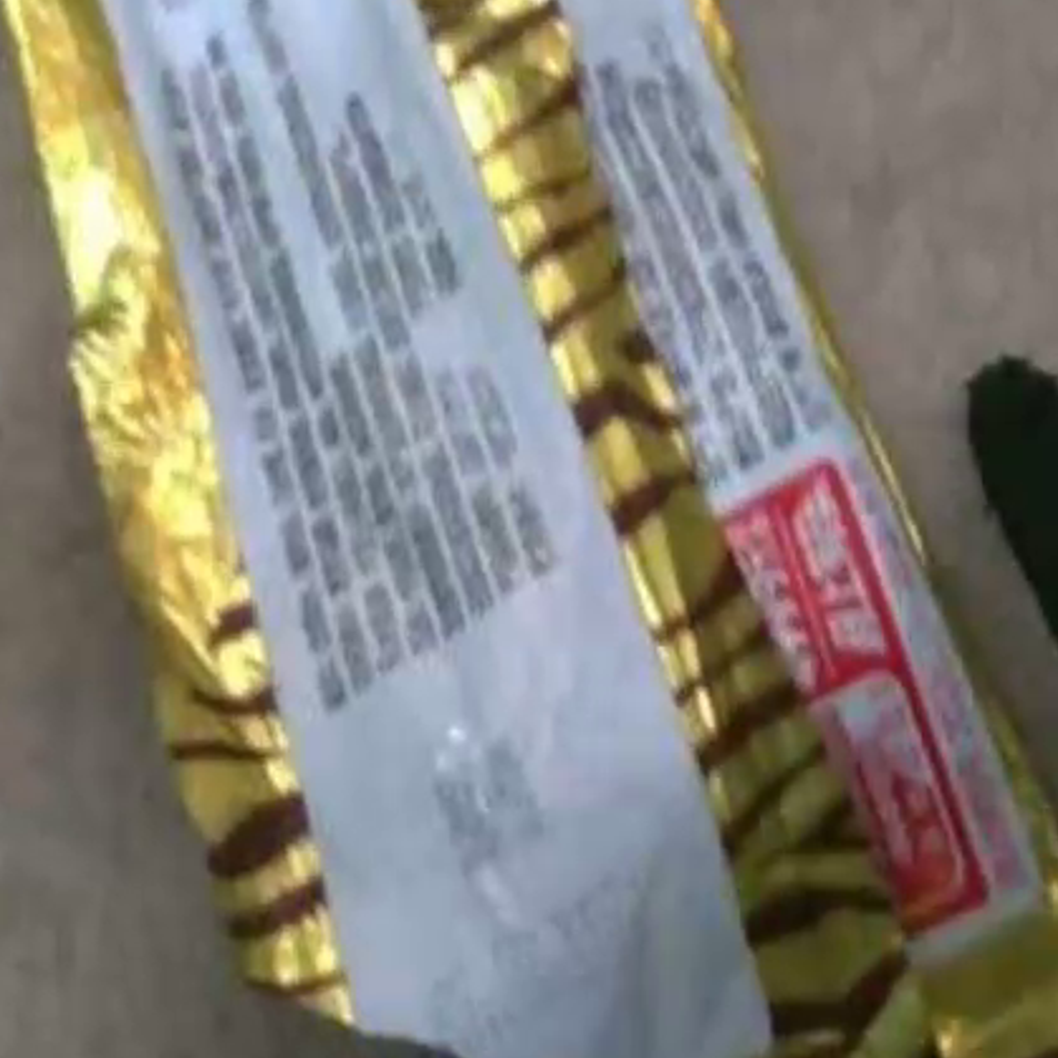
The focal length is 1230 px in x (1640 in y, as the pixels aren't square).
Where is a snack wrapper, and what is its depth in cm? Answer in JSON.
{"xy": [523, 794], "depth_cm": 11.1}
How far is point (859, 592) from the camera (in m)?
0.12
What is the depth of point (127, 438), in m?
0.13
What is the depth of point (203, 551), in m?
0.12
